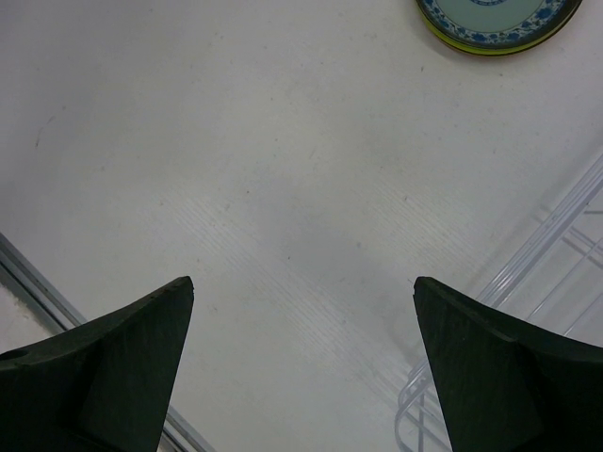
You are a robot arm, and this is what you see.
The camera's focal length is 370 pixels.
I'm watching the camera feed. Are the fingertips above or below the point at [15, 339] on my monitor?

above

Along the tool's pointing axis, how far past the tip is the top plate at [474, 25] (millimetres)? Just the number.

281

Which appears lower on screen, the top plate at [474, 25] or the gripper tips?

the gripper tips

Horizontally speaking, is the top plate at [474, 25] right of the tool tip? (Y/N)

Y

